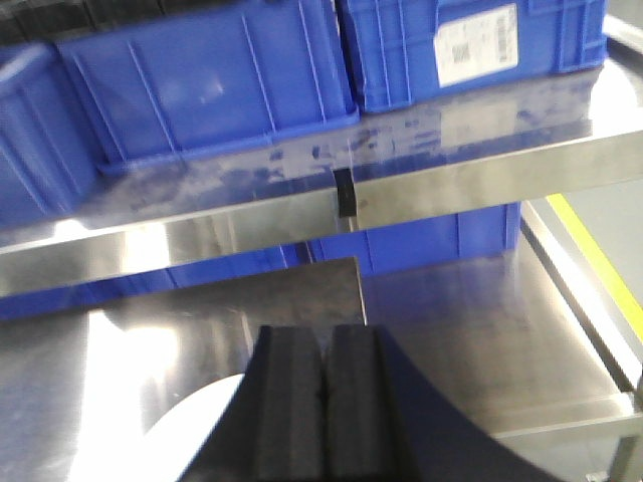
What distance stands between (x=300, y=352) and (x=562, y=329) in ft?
3.118

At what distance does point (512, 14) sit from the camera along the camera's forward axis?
0.604m

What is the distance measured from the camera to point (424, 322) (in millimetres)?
1019

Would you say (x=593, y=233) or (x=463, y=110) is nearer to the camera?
(x=463, y=110)

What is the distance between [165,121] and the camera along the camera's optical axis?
628mm

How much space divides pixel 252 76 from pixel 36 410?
421 millimetres

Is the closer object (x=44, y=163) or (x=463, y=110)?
(x=44, y=163)

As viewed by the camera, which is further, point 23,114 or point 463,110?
point 463,110

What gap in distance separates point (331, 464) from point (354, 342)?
32mm

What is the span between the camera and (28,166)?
0.549 metres

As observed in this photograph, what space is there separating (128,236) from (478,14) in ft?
1.559

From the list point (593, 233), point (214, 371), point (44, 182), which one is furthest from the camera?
point (593, 233)

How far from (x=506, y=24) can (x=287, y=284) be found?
410mm

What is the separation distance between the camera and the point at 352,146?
59.3 cm

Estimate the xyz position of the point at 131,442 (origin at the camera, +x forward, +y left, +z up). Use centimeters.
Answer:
(42.9, 16.1, -18.5)

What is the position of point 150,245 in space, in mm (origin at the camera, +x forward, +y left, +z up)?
(525, 178, -22)

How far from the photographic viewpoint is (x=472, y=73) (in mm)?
647

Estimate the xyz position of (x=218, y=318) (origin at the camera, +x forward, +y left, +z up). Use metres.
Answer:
(0.530, 0.108, -0.100)

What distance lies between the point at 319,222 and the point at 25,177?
325mm

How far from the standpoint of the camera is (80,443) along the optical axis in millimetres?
438

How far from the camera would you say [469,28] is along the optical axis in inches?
24.09

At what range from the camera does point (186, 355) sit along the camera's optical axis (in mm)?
496

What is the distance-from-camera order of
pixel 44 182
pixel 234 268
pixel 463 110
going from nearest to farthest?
pixel 44 182, pixel 463 110, pixel 234 268
